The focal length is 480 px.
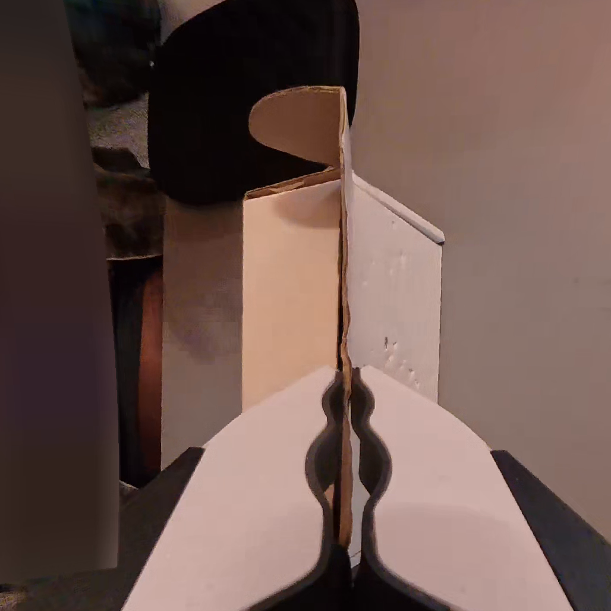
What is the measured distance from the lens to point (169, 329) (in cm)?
41.4

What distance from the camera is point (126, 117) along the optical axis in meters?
0.451

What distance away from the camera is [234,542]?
0.070 metres

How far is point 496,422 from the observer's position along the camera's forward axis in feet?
0.783

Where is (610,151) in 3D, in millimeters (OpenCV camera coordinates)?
(143, -67, 230)

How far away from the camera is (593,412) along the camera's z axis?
21.2 centimetres

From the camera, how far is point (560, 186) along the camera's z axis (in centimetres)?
24.1

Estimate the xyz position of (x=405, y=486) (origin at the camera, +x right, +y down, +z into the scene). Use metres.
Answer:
(0.018, 0.034, 0.080)

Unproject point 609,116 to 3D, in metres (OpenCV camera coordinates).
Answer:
(0.143, -0.082, 0.233)

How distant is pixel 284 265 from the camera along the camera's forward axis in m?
0.204

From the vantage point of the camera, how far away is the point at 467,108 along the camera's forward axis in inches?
10.94

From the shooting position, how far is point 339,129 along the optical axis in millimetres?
161
